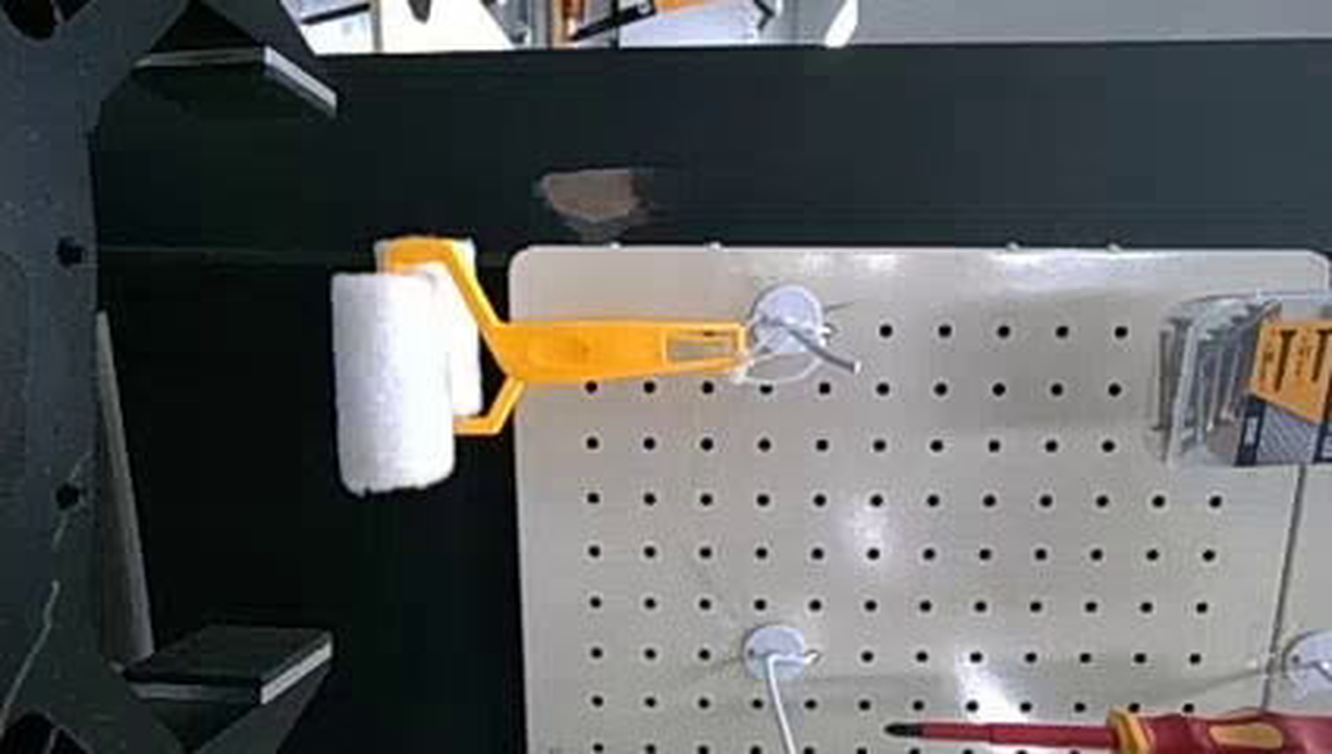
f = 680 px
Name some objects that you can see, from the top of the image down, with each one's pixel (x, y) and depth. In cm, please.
- white hook: [783, 318]; 33.0 cm
- clear plastic package: [1242, 381]; 24.0 cm
- white pegboard: [978, 523]; 34.9 cm
- white hook: [777, 655]; 35.7 cm

